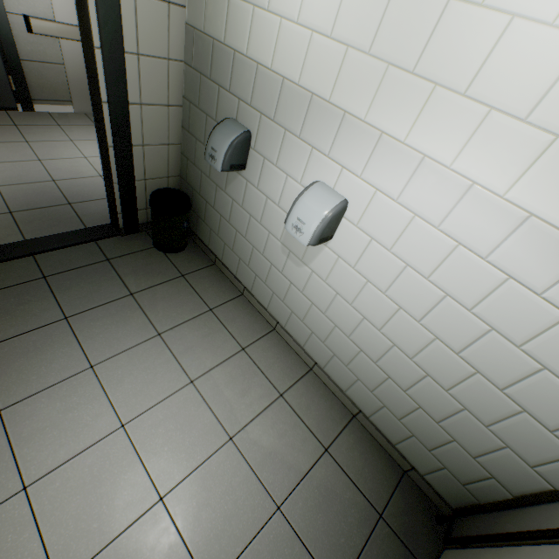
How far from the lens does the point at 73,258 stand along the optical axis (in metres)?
2.61

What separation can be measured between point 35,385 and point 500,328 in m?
2.75

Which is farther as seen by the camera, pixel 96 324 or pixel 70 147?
pixel 70 147

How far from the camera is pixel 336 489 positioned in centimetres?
190

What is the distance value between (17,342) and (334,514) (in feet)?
8.08

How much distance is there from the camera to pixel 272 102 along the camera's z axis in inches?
71.9

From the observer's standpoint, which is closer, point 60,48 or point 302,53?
point 302,53

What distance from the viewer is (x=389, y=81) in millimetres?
1316

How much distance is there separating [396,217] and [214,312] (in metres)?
1.79

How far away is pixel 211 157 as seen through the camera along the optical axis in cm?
211

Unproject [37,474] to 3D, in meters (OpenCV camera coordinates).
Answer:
(-1.34, 1.08, 1.55)

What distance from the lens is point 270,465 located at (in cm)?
189

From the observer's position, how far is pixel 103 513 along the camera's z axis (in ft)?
4.98

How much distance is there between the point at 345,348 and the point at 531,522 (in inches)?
48.8

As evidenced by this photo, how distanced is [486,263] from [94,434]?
2.39 m

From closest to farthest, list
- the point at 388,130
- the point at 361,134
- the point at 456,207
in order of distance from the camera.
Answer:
the point at 456,207, the point at 388,130, the point at 361,134

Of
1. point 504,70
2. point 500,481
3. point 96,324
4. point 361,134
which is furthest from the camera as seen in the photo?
point 96,324

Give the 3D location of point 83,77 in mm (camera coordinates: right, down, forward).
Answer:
(-3058, -3154, 4359)

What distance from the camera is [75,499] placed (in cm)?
153

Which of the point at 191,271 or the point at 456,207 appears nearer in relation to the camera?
the point at 456,207

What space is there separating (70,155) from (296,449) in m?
4.42

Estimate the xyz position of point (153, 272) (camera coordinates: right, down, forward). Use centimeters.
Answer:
(-124, -6, 275)

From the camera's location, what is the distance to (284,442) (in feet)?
6.61
